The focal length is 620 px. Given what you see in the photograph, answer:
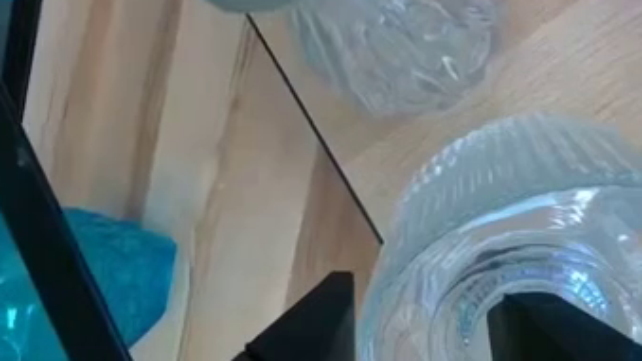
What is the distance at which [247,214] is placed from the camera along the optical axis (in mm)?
293

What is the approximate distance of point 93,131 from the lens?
334 mm

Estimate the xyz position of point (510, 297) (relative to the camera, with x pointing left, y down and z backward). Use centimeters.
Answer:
(-2.8, 1.7, -8.9)

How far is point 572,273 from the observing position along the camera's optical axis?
103mm

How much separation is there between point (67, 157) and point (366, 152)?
0.647 feet

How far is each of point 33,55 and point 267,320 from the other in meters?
0.202

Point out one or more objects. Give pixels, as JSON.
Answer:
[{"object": "ribbed clear vase", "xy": [559, 259]}]

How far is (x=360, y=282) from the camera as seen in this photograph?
26.8cm

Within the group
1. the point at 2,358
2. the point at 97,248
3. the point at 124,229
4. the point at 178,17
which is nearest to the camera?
the point at 2,358

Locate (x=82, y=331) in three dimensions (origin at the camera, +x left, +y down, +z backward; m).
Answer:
(0.036, 0.023, -0.096)

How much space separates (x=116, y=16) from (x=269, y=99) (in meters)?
0.103

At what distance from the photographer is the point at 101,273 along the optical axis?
0.258 metres

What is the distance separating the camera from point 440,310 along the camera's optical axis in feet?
0.352

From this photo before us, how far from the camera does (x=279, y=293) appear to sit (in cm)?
28.6

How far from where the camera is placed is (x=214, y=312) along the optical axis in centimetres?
30.1

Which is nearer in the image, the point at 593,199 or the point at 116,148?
the point at 593,199

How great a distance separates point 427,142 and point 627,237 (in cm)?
10.9

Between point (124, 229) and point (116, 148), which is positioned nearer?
point (124, 229)
